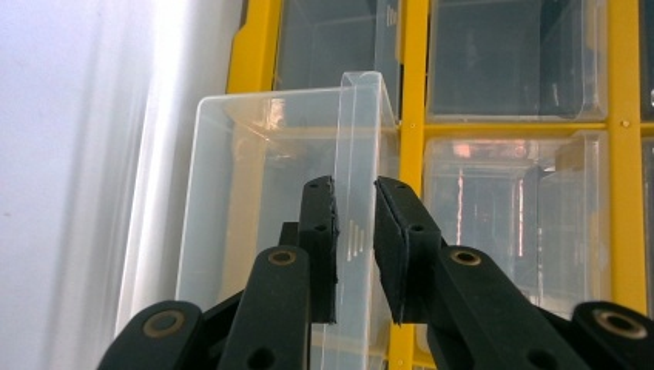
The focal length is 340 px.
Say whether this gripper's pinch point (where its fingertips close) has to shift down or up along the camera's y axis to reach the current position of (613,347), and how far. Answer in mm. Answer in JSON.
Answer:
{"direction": "down", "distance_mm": 18}

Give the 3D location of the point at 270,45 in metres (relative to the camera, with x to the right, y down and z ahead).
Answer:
(-0.035, -0.087, 0.209)

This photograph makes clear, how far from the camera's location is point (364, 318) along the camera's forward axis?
0.284 ft

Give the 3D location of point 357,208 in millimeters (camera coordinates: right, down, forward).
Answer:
(9, 7, 94)

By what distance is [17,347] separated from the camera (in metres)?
0.108

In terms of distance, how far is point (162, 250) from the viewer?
164 mm

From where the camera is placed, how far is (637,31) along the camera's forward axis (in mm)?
158

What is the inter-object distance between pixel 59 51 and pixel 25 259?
72 millimetres

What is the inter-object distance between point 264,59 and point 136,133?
0.299 feet

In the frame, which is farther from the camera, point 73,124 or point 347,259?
point 73,124

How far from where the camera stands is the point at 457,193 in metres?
0.178

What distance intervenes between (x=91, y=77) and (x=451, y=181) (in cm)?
17.0

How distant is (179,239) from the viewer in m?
0.174

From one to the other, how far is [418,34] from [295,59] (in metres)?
0.077

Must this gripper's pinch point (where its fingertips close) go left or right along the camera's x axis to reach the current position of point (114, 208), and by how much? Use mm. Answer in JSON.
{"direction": "left", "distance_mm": 97}

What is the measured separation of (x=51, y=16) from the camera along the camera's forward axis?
0.114 meters

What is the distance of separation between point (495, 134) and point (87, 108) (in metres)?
0.186

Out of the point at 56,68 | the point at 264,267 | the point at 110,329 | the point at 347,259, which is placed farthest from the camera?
the point at 110,329

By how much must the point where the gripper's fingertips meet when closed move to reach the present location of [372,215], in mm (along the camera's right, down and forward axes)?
(4, 2, -19)

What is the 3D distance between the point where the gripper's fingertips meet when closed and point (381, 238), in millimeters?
29

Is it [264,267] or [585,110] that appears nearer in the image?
[264,267]

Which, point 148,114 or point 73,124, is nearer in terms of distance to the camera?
point 73,124

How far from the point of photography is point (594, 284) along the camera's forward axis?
15.0cm

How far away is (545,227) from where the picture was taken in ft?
0.537

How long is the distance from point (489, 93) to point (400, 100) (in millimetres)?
47

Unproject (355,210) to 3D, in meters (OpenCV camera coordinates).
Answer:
(0.008, 0.007, 0.094)

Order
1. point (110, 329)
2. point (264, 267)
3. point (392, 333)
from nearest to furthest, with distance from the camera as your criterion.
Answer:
point (264, 267) < point (110, 329) < point (392, 333)
